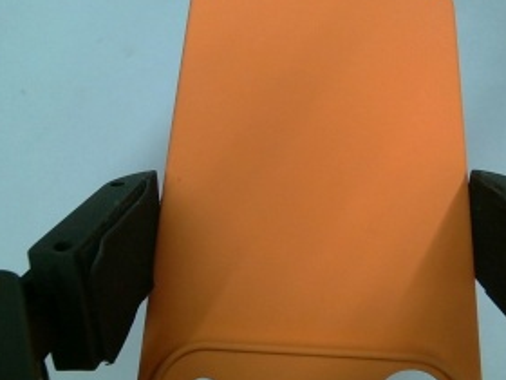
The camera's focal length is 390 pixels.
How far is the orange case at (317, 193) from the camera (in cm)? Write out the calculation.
Physical size ~ 7.0 cm
Endpoints: (163, 193), (467, 193)
Size in the image = 467 - 163 = 304 px
Distance from the camera = focal length * physical size / size in the image = 390 * 7.0 / 304 = 9.0 cm
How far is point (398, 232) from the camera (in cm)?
8.7
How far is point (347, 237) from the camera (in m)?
0.087
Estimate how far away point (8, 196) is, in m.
0.207
